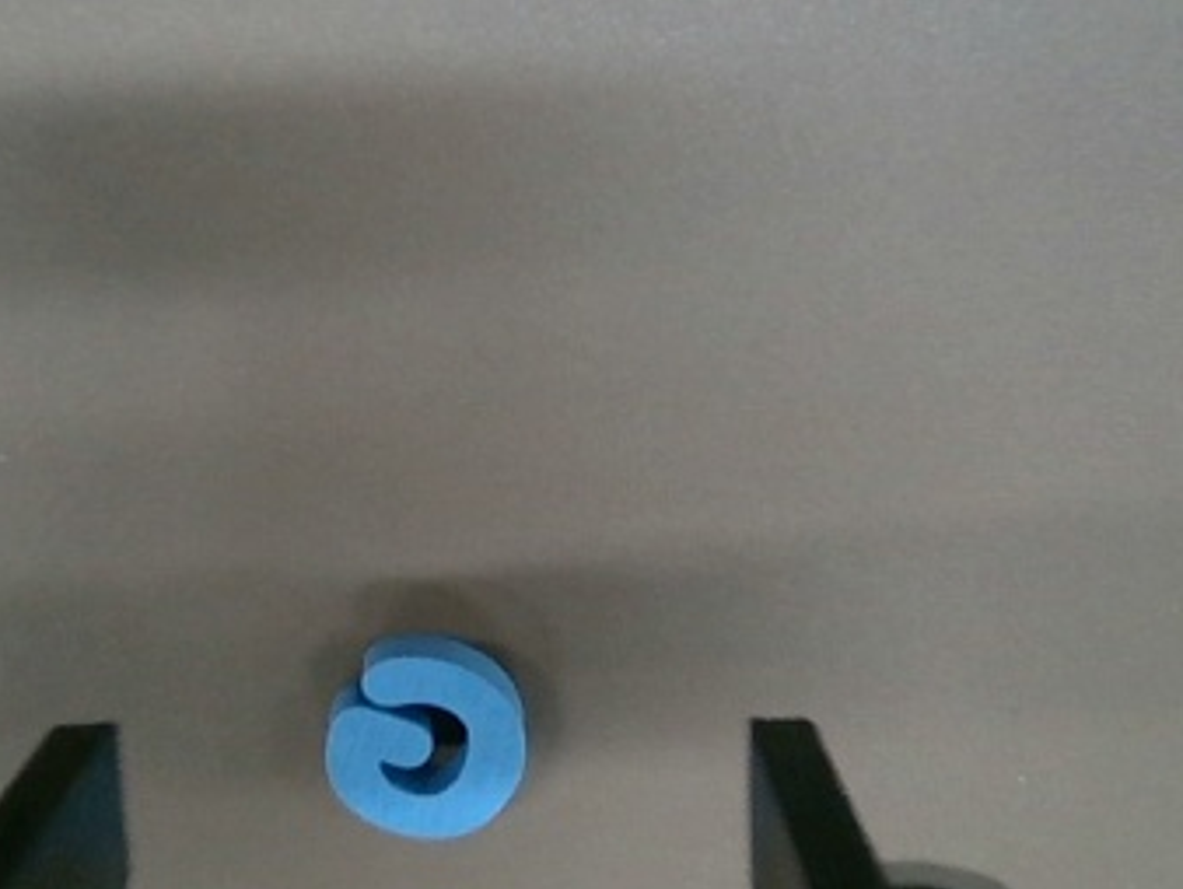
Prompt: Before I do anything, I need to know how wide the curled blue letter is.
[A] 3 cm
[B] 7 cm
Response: A

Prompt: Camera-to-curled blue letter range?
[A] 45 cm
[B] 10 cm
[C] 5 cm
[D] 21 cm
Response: D

